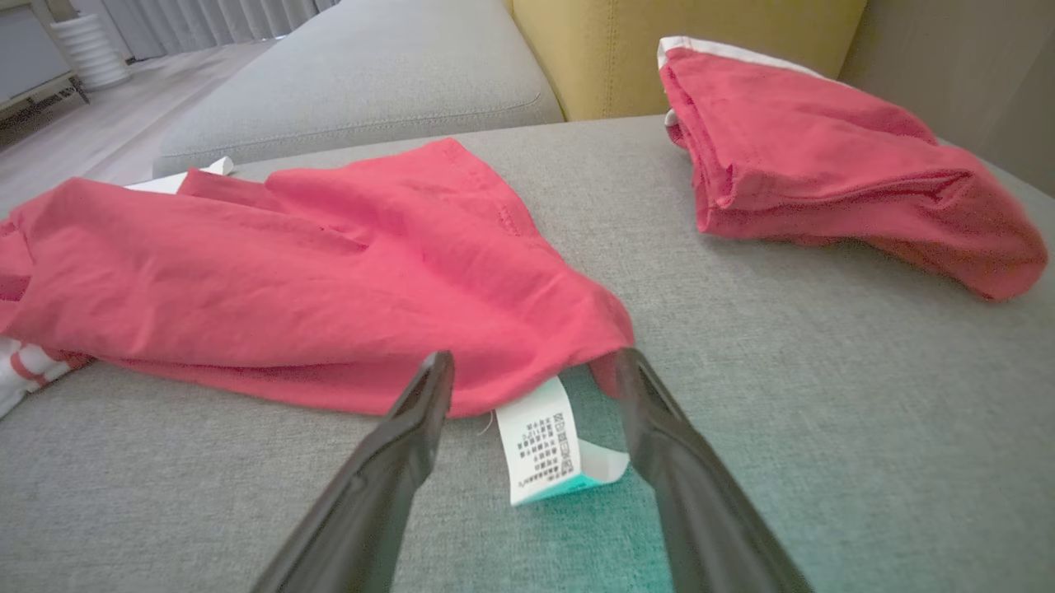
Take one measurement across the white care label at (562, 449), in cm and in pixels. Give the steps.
Actual span ≈ 3.4 cm
Edge pixels: (546, 382), (572, 491)
Span in the image = √((572 - 546)² + (491 - 382)²) = 112 px
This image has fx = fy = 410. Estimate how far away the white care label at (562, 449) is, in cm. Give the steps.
Depth = focal length × actual span / span in the image = 410 × 3.4 / 112 = 12.4 cm
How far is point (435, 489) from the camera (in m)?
0.129
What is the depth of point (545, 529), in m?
0.121
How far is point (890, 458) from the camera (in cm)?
12.7
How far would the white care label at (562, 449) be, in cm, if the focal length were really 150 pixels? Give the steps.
Depth = focal length × actual span / span in the image = 150 × 3.4 / 112 = 4.6 cm
